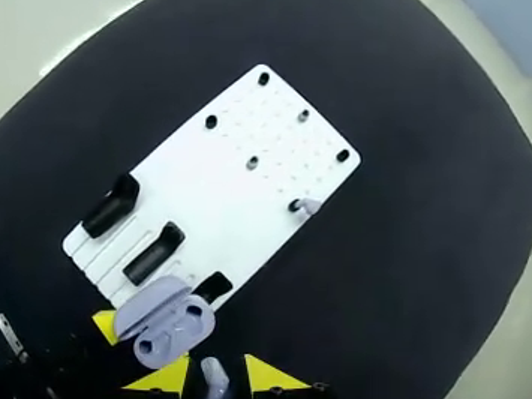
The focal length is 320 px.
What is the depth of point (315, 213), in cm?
31.7
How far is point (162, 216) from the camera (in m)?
0.305
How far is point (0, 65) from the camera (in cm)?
29.7
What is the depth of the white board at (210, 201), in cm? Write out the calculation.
Physical span ≈ 15.7 cm
Edge pixels: (159, 147), (265, 261)
Apparent span = √((265 − 159)² + (261 − 147)²) = 156 px
Distance = focal length × physical span ÷ apparent span = 320 × 15.7 ÷ 156 = 32.2 cm
